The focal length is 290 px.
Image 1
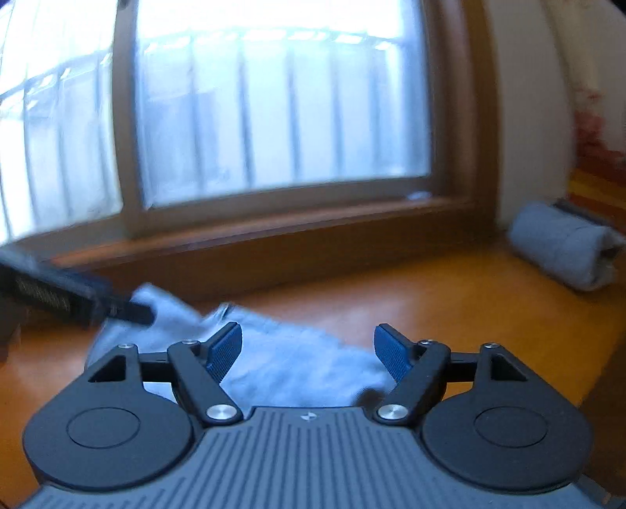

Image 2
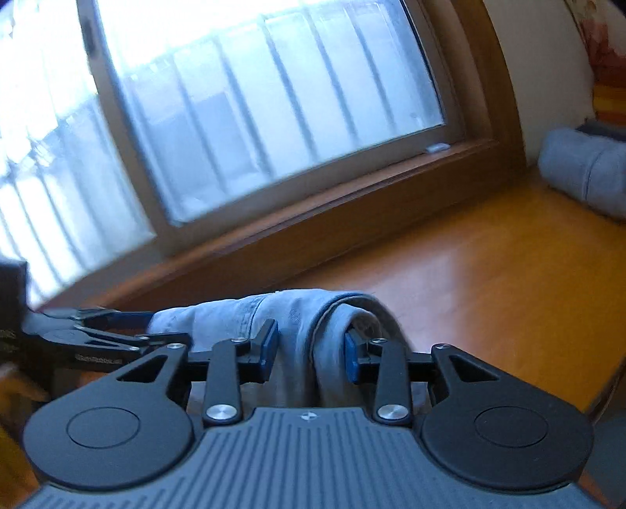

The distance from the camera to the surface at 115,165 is 41.8cm.
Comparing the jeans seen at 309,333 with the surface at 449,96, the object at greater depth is the surface at 449,96.
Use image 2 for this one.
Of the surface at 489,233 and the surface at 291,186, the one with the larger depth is the surface at 291,186.
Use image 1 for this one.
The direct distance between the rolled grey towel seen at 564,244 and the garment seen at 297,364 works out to 45.3cm.
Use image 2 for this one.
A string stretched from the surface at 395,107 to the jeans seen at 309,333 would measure 52.2cm.
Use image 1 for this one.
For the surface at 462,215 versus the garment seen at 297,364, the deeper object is the surface at 462,215.
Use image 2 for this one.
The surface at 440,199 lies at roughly 41.6cm from the camera.
